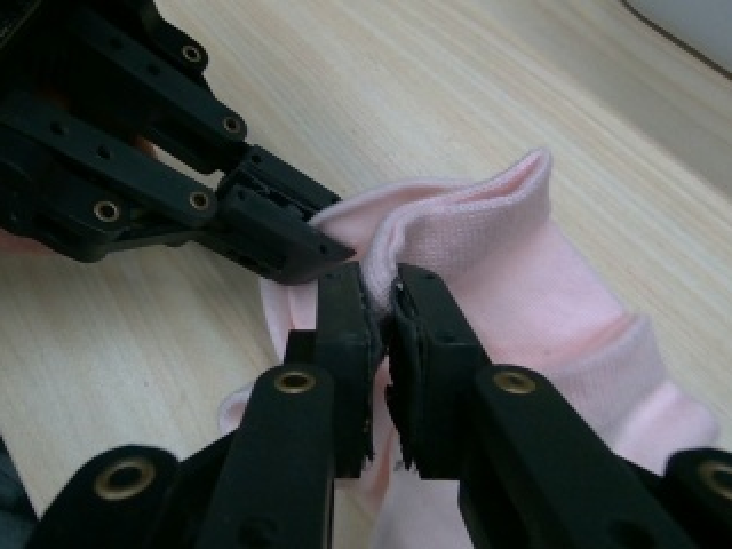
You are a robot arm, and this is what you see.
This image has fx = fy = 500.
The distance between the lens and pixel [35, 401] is 15cm.
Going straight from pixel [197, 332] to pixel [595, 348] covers 12cm.
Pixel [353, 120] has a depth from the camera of 19cm.
